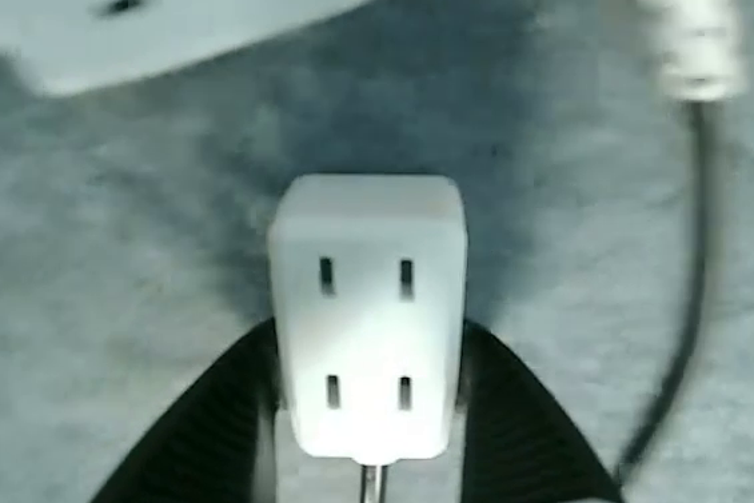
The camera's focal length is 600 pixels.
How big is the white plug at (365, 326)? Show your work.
Real size ≈ 5.3 cm
Edge pixels: (364, 463), (368, 176)
Size in pixels = sqrt((368 - 364)^2 + (463 - 176)^2) = 287 px
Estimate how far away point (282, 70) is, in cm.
10.5
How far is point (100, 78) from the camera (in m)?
0.09
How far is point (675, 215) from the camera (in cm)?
11.5
